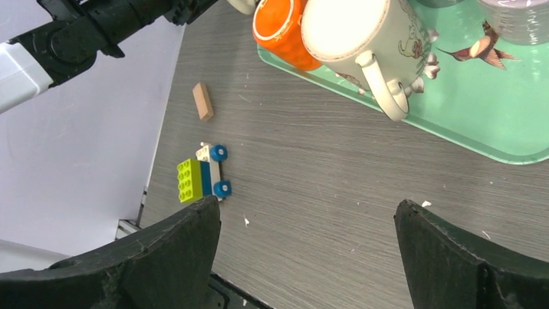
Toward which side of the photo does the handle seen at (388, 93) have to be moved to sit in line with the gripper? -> Left.
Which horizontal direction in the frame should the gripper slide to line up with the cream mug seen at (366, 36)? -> Right.
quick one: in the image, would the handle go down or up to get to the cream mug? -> Up.
